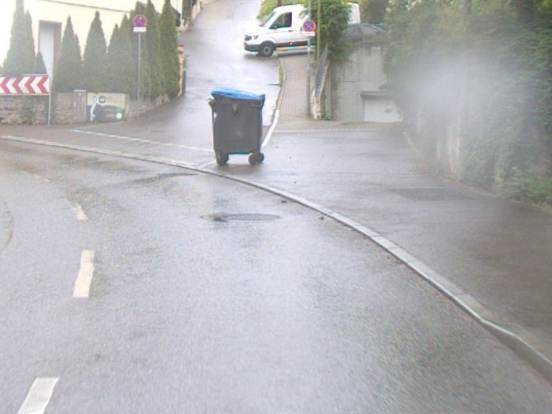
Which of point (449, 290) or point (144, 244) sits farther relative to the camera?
point (144, 244)

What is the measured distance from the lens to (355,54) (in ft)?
201

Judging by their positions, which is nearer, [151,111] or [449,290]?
[449,290]

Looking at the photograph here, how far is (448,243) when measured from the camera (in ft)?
45.1

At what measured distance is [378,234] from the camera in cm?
1472

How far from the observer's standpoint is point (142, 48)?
42909mm

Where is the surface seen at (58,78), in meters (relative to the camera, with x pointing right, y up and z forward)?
(-6.89, 3.88, 41.91)

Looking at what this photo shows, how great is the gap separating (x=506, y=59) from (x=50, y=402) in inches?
530

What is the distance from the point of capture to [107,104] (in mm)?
41771

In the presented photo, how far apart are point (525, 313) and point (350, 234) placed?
5618 mm

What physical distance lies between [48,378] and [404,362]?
212 cm

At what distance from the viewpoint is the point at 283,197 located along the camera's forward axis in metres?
19.4

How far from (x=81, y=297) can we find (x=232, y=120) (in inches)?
613

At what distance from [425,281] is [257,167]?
13525 mm

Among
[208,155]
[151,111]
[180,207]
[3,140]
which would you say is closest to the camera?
[180,207]

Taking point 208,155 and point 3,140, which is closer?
point 208,155

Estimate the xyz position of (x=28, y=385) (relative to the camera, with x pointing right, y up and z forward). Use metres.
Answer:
(-1.35, -0.92, 7.34)

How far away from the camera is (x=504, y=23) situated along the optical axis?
20019 mm

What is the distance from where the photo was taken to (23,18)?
4233cm

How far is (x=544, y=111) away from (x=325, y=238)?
5724mm

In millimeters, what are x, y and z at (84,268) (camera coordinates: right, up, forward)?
(-1719, -524, 12063)

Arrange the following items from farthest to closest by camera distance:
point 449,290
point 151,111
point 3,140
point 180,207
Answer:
point 151,111
point 3,140
point 180,207
point 449,290

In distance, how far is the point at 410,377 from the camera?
762 cm
